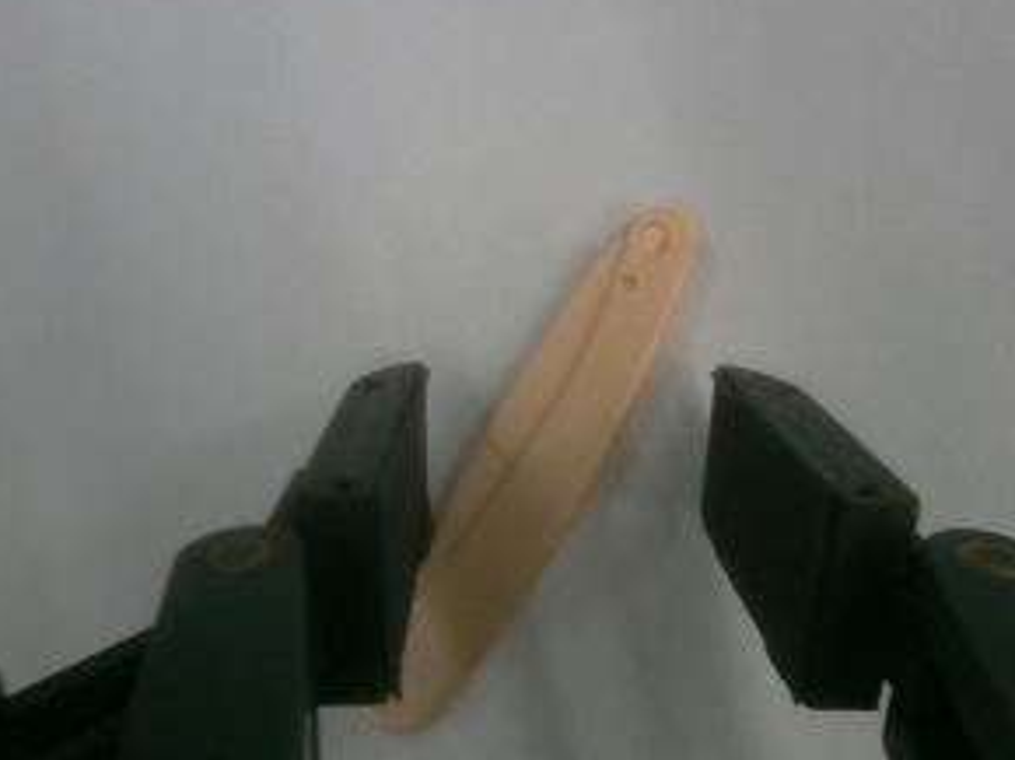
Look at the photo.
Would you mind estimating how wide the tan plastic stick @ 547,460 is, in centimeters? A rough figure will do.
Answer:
2 cm.
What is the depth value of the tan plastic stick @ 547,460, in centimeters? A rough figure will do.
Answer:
11 cm.
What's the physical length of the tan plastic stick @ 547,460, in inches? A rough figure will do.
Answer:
3 in.
